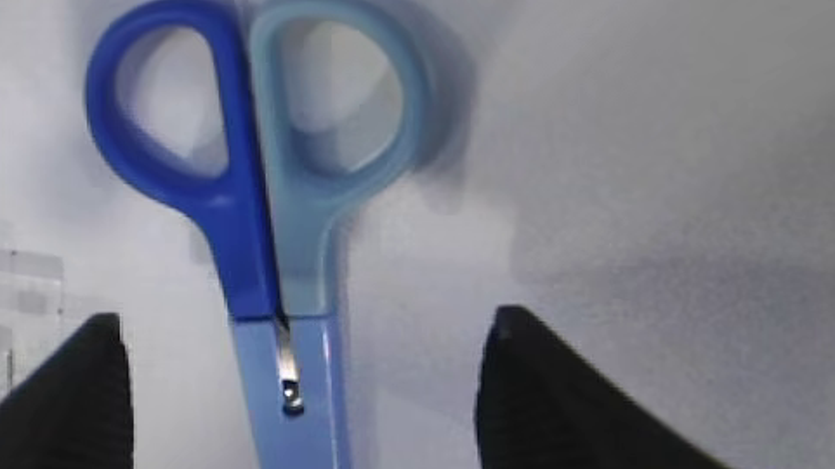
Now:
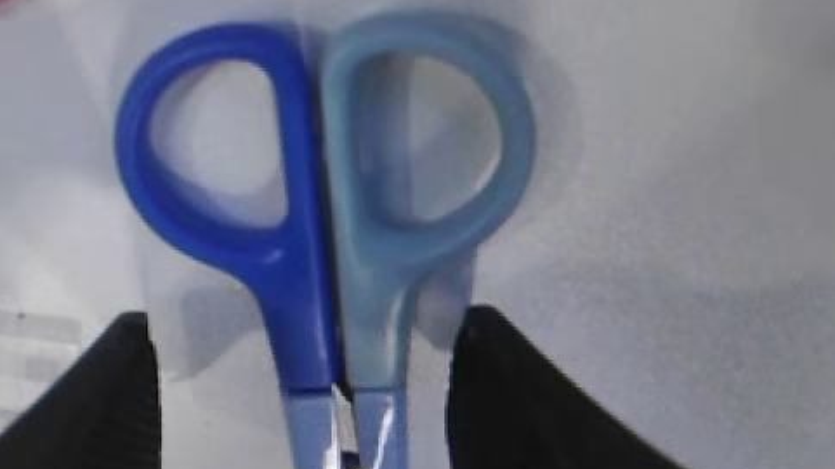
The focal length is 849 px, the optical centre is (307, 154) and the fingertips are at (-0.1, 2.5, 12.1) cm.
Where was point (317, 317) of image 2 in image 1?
[257, 254]
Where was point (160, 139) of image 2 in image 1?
[124, 97]
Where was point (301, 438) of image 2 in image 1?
[246, 362]
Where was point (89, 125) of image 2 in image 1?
[62, 85]
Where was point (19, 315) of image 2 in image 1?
[12, 252]
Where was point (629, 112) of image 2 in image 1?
[513, 73]
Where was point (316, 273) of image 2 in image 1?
[254, 215]
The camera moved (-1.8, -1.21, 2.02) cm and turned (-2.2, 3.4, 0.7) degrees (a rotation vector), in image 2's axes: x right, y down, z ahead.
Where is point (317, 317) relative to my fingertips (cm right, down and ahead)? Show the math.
Same point in image 1: (257, 254)
Lens distortion: small
With the camera's turn undone = (257, 254) rotated by (2.2, -3.4, -0.7) degrees = (208, 222)
Disparity in x = 208 - 317 = -109 px
Pixels from centre = 208 - 307 = -99 px
Depth = (focal length * move right - pixels from centre * move ahead) / disparity = (849 * (-1.8) - (-99) * 2.02) / (-109) = (-1528.2 - (-199.98)) / (-109) = -1328.22 / (-109) = 12.2 cm
Right of the camera = (x - centre x) * depth / focal length = (317 - 307) * 12.2 / 849 = 0.1 cm
Down from the camera = (y - centre y) * depth / focal length = (317 - 154) * 12.2 / 849 = 2.3 cm
Offset = (right, down, depth) - fingertips = (0.1, 2.3, 12.2) - (-0.1, 2.5, 12.1) = (0.2, -0.2, 0.1) cm
Would closing now pinch that exact spot? yes
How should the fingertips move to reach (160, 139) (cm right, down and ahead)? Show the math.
Same point in image 1: (124, 97)
Lens distortion: small
With the camera's turn undone = (124, 97) rotated by (2.2, -3.4, -0.7) degrees = (69, 66)
Disparity in x = 69 - 160 = -91 px
Pixels from centre = 69 - 307 = -238 px
Depth = (focal length * move right - pixels from centre * move ahead) / disparity = (849 * (-1.8) - (-238) * 2.02) / (-91) = (-1528.2 - (-480.76)) / (-91) = -1047.44 / (-91) = 11.5 cm
Right of the camera = (x - centre x) * depth / focal length = (160 - 307) * 11.5 / 849 = -2.0 cm
Down from the camera = (y - centre y) * depth / focal length = (139 - 154) * 11.5 / 849 = -0.2 cm
Offset = (right, down, depth) - fingertips = (-2.0, -0.2, 11.5) - (-0.1, 2.5, 12.1) = (-1.9, -2.7, -0.6) cm
Would closing now pinch that exact spot? no
